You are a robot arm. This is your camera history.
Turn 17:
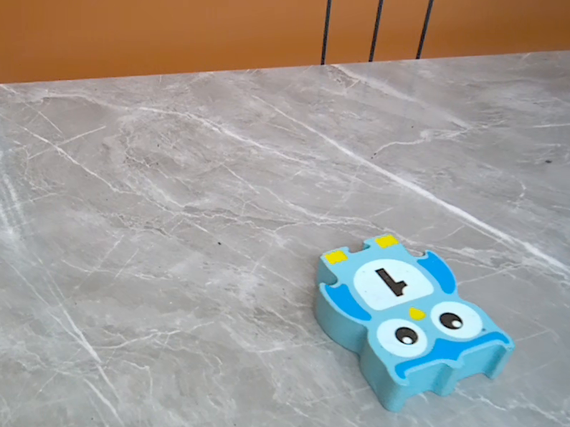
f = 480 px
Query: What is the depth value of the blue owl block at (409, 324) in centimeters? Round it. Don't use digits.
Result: Twenty-one centimetres.
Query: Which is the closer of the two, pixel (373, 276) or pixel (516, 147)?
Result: Pixel (373, 276).
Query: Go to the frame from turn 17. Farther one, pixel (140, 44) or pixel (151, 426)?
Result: Pixel (140, 44).
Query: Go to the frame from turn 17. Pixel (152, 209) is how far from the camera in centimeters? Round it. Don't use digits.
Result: Twenty-nine centimetres.
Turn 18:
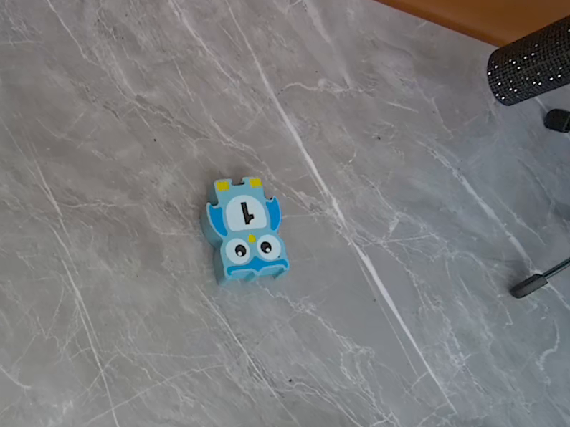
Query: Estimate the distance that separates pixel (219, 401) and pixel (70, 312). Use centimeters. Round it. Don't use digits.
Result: Eleven centimetres.
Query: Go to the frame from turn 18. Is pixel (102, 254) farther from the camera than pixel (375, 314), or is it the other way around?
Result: Pixel (375, 314).
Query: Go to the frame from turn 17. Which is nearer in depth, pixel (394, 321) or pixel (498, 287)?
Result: Pixel (394, 321).
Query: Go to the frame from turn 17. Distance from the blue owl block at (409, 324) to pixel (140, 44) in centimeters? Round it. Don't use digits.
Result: Thirty-four centimetres.
